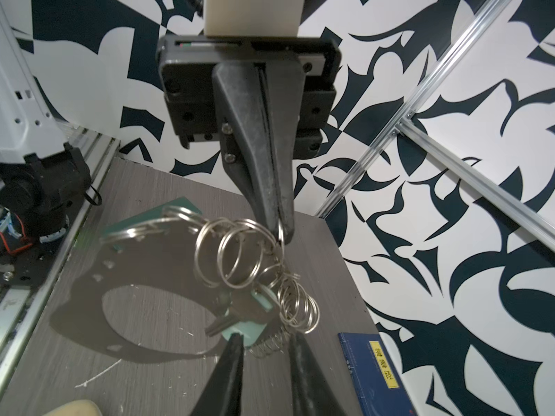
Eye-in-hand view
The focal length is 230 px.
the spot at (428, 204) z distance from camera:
65.0 cm
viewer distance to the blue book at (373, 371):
51.8 cm
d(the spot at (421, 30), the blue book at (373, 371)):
79.5 cm
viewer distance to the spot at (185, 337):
37.7 cm
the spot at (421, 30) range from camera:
62.7 cm
